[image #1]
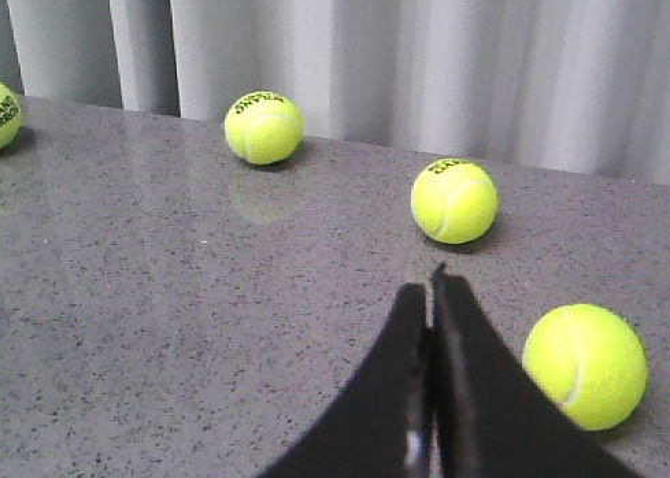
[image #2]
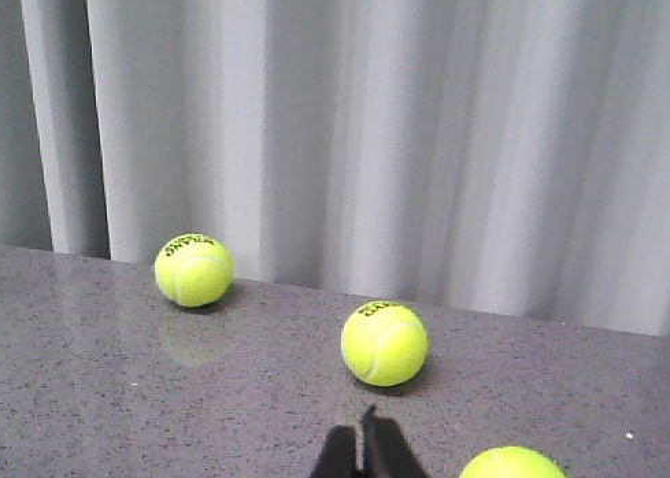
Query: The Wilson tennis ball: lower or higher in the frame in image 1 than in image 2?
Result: higher
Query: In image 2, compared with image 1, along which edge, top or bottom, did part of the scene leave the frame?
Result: bottom
